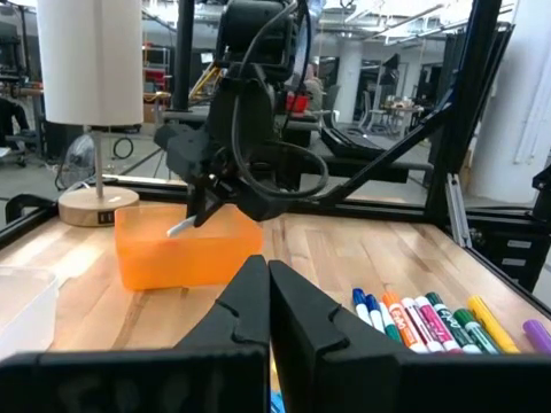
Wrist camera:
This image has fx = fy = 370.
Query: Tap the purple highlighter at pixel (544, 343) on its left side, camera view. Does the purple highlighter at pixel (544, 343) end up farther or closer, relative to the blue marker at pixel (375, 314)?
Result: farther
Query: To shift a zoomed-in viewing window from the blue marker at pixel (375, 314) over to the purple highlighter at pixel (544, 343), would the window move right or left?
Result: right
